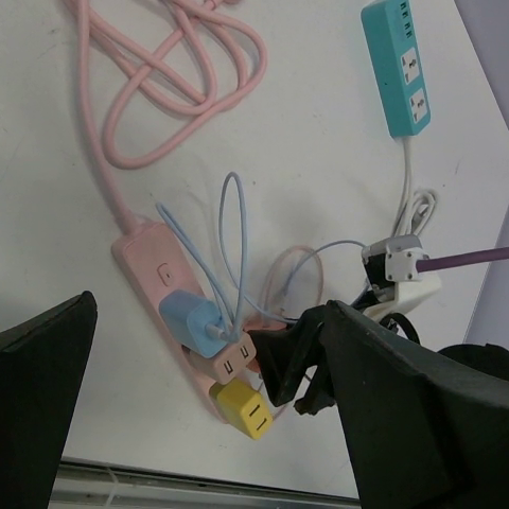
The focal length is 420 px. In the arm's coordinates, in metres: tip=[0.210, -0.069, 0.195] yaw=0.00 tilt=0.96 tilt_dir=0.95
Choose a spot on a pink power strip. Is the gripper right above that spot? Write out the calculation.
Pink power strip: at (153, 260)
Spot straight below the gripper: (49, 250)
Error right in the picture ~ 0.067 m
Error up in the picture ~ -0.010 m
Picture right, in the arm's axes = (cos(yaw), sin(yaw)) = (cos(0.00), sin(0.00)) = (1.000, 0.000)
Picture up, in the arm's axes = (-sin(yaw), cos(yaw)) = (0.000, 1.000)
Move = error right * picture right + error up * picture up = 0.067 * (1.000, 0.000) + (-0.010) * (0.000, 1.000) = (0.067, -0.010) m
Target = tip + move = (0.210, -0.069) + (0.067, -0.010) = (0.277, -0.079) m
Distance to move = sqrt(0.067**2 + (-0.010)**2) = 0.068 m
Lined up (within 0.02 m)? 0.068 >= 0.02, so no
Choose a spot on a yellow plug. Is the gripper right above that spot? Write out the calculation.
Yellow plug: at (242, 405)
Spot straight below the gripper: (49, 250)
Error right in the picture ~ 0.124 m
Error up in the picture ~ -0.130 m
Picture right, in the arm's axes = (cos(yaw), sin(yaw)) = (cos(0.00), sin(0.00)) = (1.000, 0.000)
Picture up, in the arm's axes = (-sin(yaw), cos(yaw)) = (0.000, 1.000)
Move = error right * picture right + error up * picture up = 0.124 * (1.000, 0.000) + (-0.130) * (0.000, 1.000) = (0.124, -0.130) m
Target = tip + move = (0.210, -0.069) + (0.124, -0.130) = (0.334, -0.199) m
Distance to move = sqrt(0.124**2 + (-0.130)**2) = 0.180 m
Lined up (within 0.02 m)? 0.180 >= 0.02, so no
